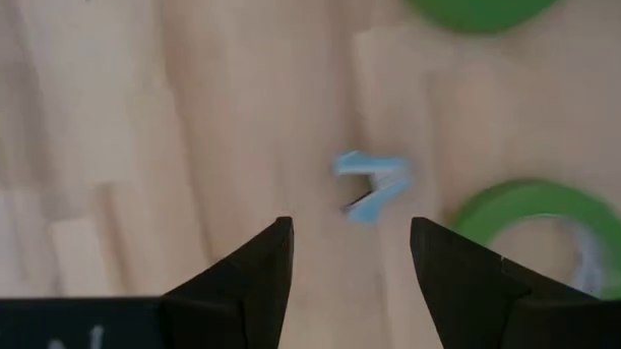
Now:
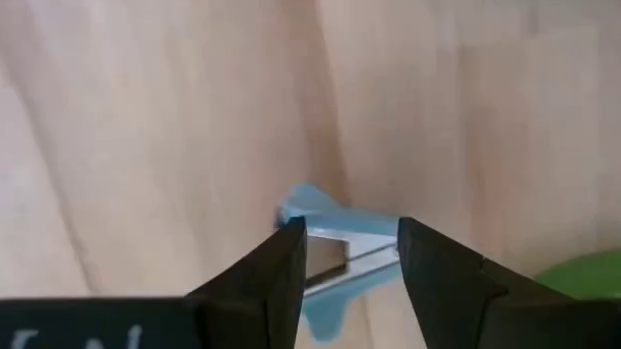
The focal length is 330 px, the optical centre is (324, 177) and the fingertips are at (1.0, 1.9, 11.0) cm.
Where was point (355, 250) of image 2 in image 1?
[378, 177]
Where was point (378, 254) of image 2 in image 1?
[392, 177]
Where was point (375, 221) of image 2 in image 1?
[389, 163]
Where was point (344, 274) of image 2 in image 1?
[372, 192]
